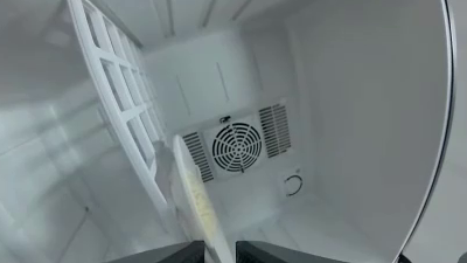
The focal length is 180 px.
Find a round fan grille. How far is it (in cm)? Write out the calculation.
Location: (235, 149)
Edge pixels: (211, 147), (260, 147)
Size in pixels = 260 - 211 = 49 px
Real size ≈ 8.0 cm
Distance from the camera = focal length * real size / size in pixels = 180 * 8.0 / 49 = 29.4 cm
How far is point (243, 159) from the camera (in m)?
0.28
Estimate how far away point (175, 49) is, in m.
0.21
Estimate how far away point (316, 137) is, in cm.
27.6
